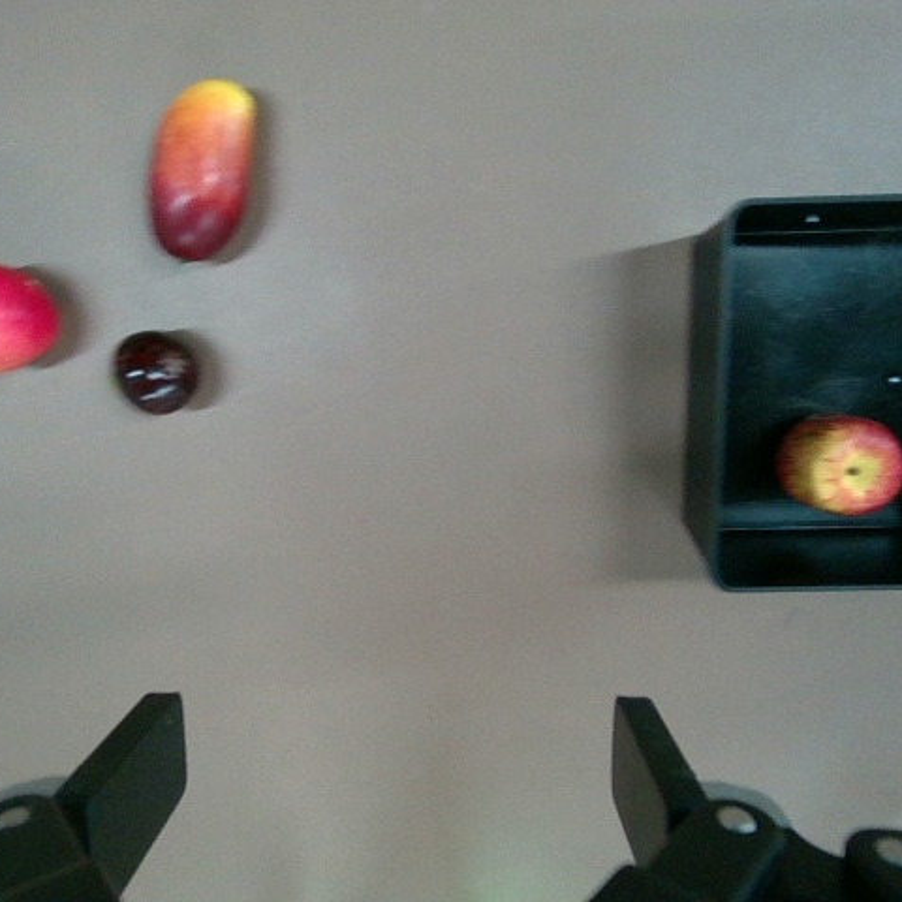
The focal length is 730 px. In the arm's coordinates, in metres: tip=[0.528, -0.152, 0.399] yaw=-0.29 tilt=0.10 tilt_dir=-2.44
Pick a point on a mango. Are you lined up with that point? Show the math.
Mango: at (202, 158)
Where the gripper would land: (459, 449)
Offset right in the picture ≈ -0.161 m
Offset up in the picture ≈ 0.204 m
Picture right, in the arm's axes = (cos(yaw), sin(yaw)) = (cos(-0.29), sin(-0.29)) = (0.958, -0.286)
Picture up, in the arm's axes = (-sin(yaw), cos(yaw)) = (0.286, 0.958)
Move = offset right · picture right + offset up · picture up = -0.161 · (0.958, -0.286) + 0.204 · (0.286, 0.958) = (-0.096, 0.241) m
New position = tip + move = (0.528, -0.152) + (-0.096, 0.241) = (0.432, 0.089) m
Length of the move = √((-0.096)² + 0.241²) = 0.259 m
Lined up (within 0.02 m)? 0.259 ≥ 0.02, so no
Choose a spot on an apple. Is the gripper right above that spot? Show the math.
Apple: at (840, 461)
Where the gripper would land: (459, 449)
Offset right in the picture ≈ 0.257 m
Offset up in the picture ≈ -0.002 m
Picture right, in the arm's axes = (cos(yaw), sin(yaw)) = (cos(-0.29), sin(-0.29)) = (0.958, -0.286)
Picture up, in the arm's axes = (-sin(yaw), cos(yaw)) = (0.286, 0.958)
Move = offset right · picture right + offset up · picture up = 0.257 · (0.958, -0.286) + (-0.002) · (0.286, 0.958) = (0.246, -0.075) m
New position = tip + move = (0.528, -0.152) + (0.246, -0.075) = (0.774, -0.227) m
Length of the move = √(0.246² + (-0.075)²) = 0.257 m
Lined up (within 0.02 m)? 0.257 ≥ 0.02, so no
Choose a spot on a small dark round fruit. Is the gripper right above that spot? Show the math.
Small dark round fruit: at (156, 367)
Where the gripper would land: (459, 449)
Offset right in the picture ≈ -0.209 m
Offset up in the picture ≈ 0.069 m
Picture right, in the arm's axes = (cos(yaw), sin(yaw)) = (cos(-0.29), sin(-0.29)) = (0.958, -0.286)
Picture up, in the arm's axes = (-sin(yaw), cos(yaw)) = (0.286, 0.958)
Move = offset right · picture right + offset up · picture up = -0.209 · (0.958, -0.286) + 0.069 · (0.286, 0.958) = (-0.180, 0.126) m
New position = tip + move = (0.528, -0.152) + (-0.180, 0.126) = (0.348, -0.026) m
Length of the move = √((-0.180)² + 0.126²) = 0.220 m
Lined up (within 0.02 m)? 0.220 ≥ 0.02, so no
